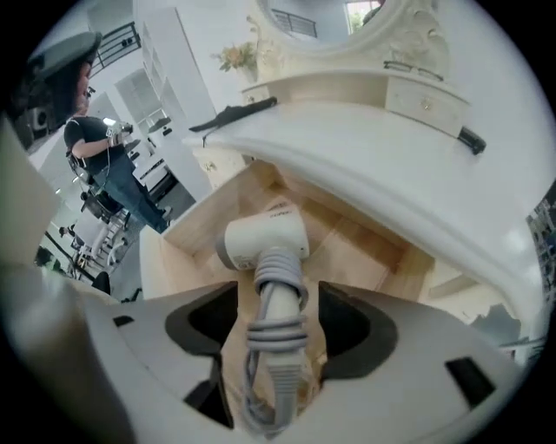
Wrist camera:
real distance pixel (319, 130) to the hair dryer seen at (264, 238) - 17.0 centimetres
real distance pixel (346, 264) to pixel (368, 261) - 3.5 centimetres
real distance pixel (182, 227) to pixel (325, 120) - 31.0 centimetres
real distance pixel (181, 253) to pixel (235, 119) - 41.3 centimetres
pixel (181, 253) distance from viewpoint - 20.5 centimetres
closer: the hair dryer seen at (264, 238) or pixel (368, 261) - the hair dryer seen at (264, 238)
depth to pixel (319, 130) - 16.5 centimetres
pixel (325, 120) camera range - 18.7 centimetres
